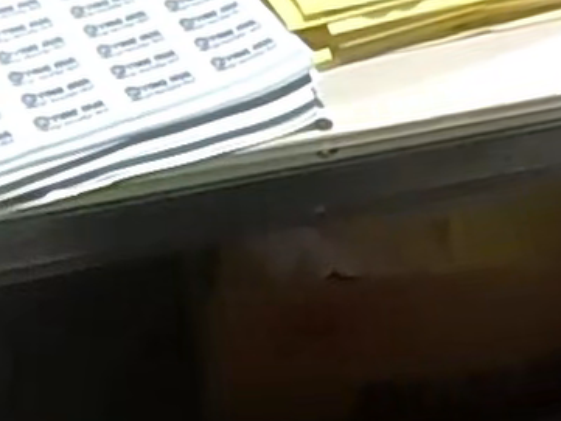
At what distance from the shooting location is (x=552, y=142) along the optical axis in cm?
58.4

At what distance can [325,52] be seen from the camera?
0.57 meters

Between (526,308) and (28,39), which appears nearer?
(28,39)

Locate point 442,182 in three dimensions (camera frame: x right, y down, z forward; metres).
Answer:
(0.090, -0.016, 0.585)

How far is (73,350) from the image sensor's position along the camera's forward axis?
38.72 inches

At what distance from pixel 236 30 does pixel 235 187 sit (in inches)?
3.42

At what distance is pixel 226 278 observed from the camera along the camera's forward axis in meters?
0.82

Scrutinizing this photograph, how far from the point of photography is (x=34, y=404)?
99.9 cm

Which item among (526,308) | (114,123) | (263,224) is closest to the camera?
(114,123)

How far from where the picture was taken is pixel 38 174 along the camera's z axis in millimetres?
500

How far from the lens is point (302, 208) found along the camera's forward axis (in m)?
0.57

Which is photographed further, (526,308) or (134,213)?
(526,308)

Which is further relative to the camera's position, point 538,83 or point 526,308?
point 526,308

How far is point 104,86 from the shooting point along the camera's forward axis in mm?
534

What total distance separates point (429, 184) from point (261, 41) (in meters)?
0.12

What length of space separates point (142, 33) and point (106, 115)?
68mm

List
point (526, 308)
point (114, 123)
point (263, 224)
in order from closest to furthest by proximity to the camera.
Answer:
point (114, 123) → point (263, 224) → point (526, 308)

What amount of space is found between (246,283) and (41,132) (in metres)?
0.34

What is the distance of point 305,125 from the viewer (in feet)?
1.77

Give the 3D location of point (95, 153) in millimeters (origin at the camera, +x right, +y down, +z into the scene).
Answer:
(-90, -28, 510)

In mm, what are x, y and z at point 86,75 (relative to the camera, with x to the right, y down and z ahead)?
(-100, -70, 539)

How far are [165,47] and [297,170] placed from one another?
9.7cm

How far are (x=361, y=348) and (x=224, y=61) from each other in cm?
41.9
